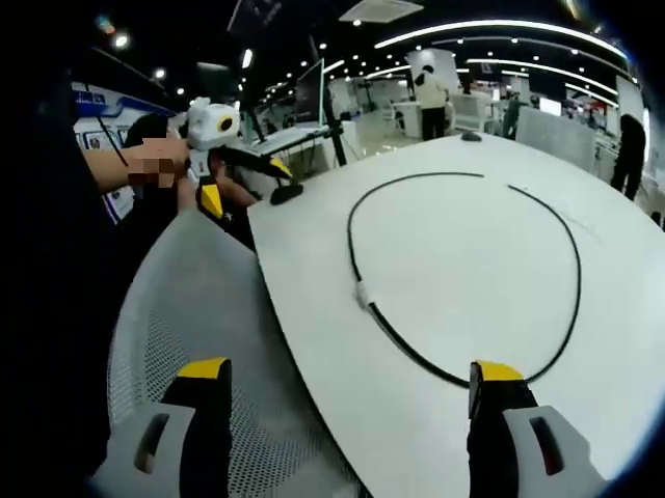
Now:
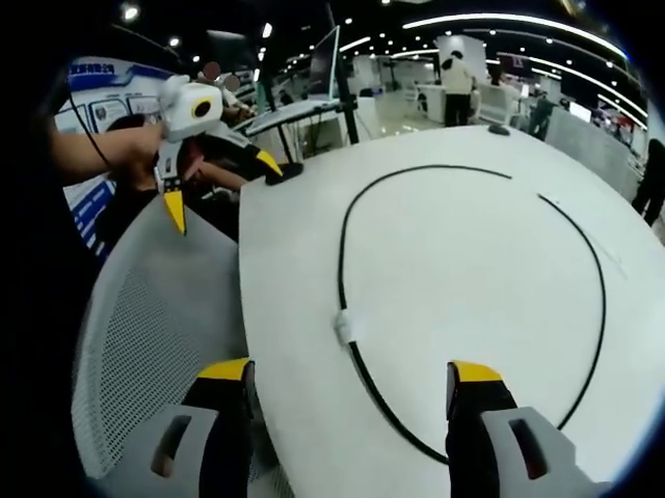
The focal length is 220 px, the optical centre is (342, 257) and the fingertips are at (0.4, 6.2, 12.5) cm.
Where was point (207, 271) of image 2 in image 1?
[232, 280]
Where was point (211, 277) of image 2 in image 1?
[237, 285]
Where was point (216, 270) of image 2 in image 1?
[240, 279]
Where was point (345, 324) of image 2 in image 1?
[363, 290]
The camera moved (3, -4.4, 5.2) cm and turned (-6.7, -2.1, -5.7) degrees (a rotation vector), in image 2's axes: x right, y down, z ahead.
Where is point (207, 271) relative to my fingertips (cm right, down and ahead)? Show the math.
Same point in image 1: (232, 280)
Lens distortion: too large to triangulate
Estimated depth ~ 26.9 cm
Right of the camera ~ -19.1 cm
Down from the camera ~ 1.9 cm
Offset = (right, down, depth) - fingertips = (-19.1, 1.9, 26.9) - (0.4, 6.2, 12.5) = (-19.5, -4.3, 14.4) cm
If I closed now, would that point be between the fingertips? no
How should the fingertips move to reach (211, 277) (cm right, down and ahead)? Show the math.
Same point in image 1: (237, 285)
Lens distortion: too large to triangulate
Estimated depth ~ 27.0 cm
Right of the camera ~ -18.4 cm
Down from the camera ~ 2.8 cm
Offset = (right, down, depth) - fingertips = (-18.4, 2.8, 27.0) - (0.4, 6.2, 12.5) = (-18.8, -3.4, 14.5) cm
If I closed now, would that point be between the fingertips? no
